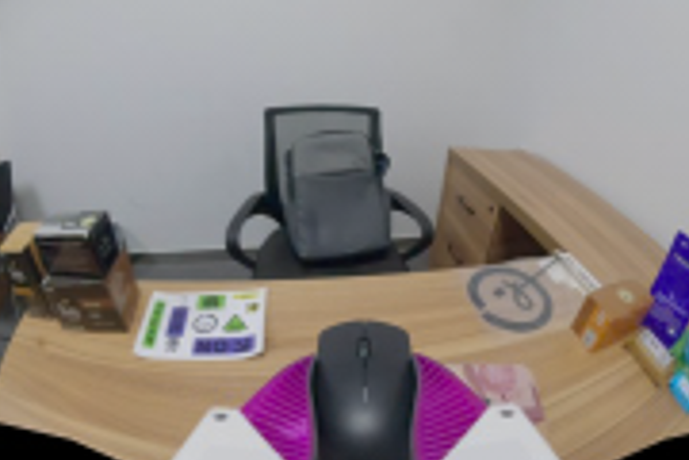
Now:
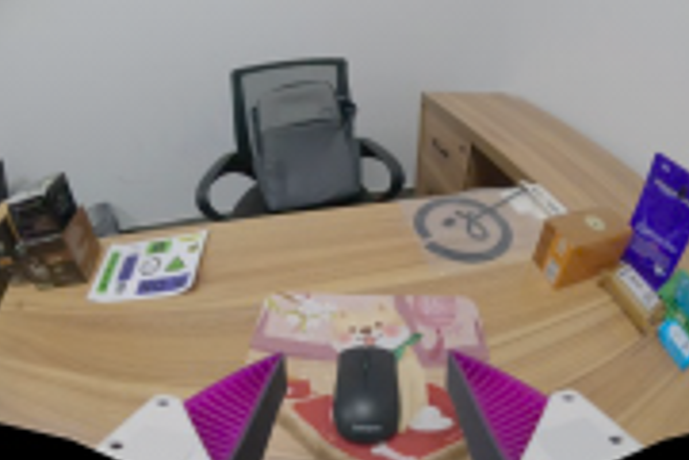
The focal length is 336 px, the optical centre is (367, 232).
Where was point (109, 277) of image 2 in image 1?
[155, 330]
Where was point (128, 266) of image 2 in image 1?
[178, 319]
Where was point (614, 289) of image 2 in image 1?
[636, 350]
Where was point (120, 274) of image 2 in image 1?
[169, 327]
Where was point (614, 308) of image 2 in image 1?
[635, 367]
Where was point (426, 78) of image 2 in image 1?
[449, 130]
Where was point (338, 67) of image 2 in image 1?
[373, 117]
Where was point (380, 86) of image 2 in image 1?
[404, 135]
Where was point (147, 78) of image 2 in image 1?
[170, 103]
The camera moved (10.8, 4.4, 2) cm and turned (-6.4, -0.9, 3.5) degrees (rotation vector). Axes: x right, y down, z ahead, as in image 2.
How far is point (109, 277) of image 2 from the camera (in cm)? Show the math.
Match in image 1: (155, 330)
Lens distortion: too large to triangulate
Estimated depth ≈ 40.1 cm
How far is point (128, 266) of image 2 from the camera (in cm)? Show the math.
Match in image 1: (178, 319)
Lens distortion: too large to triangulate
Estimated depth ≈ 42.6 cm
